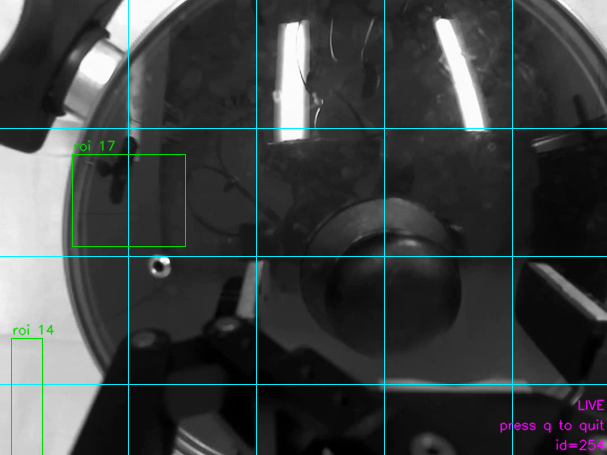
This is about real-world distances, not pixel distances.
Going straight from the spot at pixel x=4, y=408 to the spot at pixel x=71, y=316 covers 91 millimeters.
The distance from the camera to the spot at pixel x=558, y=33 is 180 millimeters.
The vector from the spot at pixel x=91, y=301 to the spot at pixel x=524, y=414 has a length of 181 millimeters.
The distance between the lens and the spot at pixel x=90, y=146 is 196 millimeters.
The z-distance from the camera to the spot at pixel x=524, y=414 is 90 millimeters.
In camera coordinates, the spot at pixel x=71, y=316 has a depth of 334 millimeters.
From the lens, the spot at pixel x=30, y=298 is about 330 millimeters away.
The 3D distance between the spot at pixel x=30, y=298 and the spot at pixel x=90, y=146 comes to 189 millimeters.
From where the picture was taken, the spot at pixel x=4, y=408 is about 346 millimeters away.
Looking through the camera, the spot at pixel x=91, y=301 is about 208 millimeters away.
